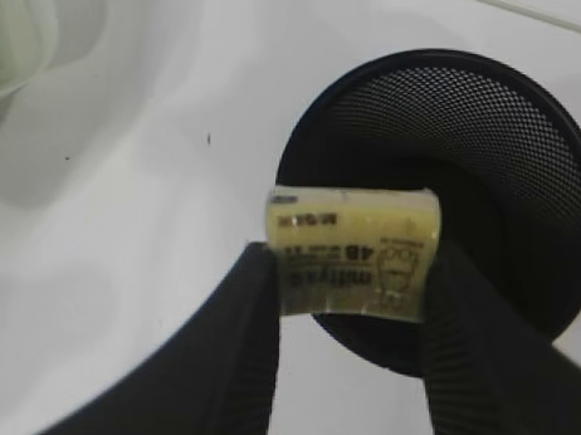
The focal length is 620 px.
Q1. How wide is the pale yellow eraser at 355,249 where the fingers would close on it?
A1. roughly 2.9 centimeters

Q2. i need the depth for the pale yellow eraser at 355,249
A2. Roughly 11.3 centimeters from the viewpoint.

